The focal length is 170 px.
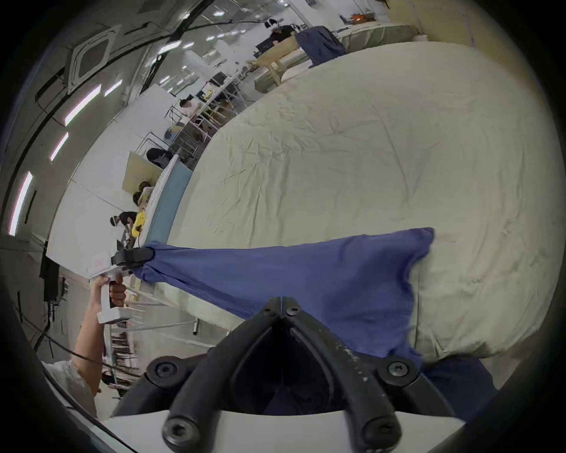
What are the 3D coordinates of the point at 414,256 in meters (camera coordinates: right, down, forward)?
(0.155, 0.035, 0.157)

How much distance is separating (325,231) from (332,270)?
0.080 m

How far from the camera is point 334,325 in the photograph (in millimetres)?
184

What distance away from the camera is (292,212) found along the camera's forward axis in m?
0.321

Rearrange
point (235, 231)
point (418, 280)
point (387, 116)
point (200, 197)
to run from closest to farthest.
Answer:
point (418, 280) < point (387, 116) < point (235, 231) < point (200, 197)

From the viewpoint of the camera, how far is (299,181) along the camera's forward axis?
0.342 meters

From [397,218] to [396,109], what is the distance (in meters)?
0.270

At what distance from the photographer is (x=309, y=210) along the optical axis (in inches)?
11.76

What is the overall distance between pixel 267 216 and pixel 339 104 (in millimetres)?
369

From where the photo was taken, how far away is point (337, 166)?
0.971 feet

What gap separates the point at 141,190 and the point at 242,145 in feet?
11.958

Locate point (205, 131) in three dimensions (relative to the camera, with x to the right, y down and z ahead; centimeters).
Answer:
(-184.8, -224.7, 326.8)

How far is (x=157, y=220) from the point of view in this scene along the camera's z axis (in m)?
0.719

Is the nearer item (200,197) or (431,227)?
(431,227)

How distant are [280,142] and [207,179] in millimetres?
434

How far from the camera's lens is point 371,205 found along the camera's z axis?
231mm

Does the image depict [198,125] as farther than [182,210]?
Yes

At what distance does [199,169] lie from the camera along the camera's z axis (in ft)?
2.871

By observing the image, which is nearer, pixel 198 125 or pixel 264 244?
pixel 264 244

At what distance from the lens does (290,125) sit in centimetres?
45.7

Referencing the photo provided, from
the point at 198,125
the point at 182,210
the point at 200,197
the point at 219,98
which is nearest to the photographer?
the point at 200,197

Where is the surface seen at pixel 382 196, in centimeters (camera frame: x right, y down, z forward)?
(15.2, -4.6, 22.5)

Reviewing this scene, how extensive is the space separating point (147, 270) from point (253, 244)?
284 mm
